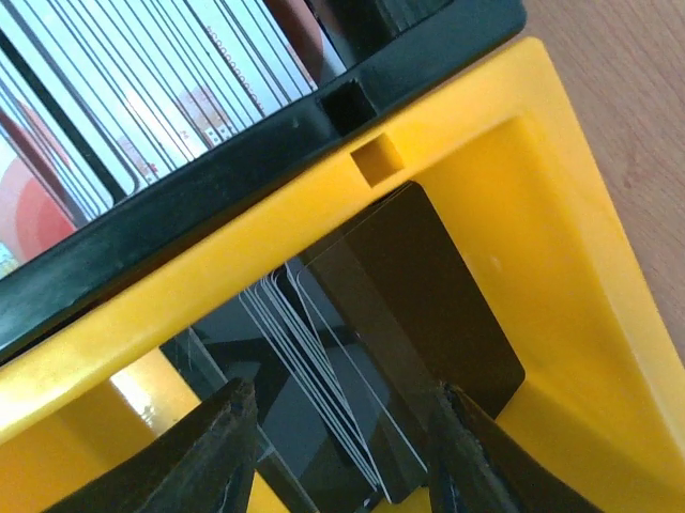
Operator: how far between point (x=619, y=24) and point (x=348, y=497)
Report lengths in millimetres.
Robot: 198
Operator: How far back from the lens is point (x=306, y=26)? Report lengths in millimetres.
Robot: 120
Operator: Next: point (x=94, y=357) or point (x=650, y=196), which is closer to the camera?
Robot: point (x=94, y=357)
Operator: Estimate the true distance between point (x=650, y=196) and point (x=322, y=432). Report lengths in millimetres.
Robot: 157
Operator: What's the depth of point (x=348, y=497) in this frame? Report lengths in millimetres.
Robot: 148
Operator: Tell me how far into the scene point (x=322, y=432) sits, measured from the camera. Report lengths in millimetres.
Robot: 144
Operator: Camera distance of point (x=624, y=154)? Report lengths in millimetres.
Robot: 161
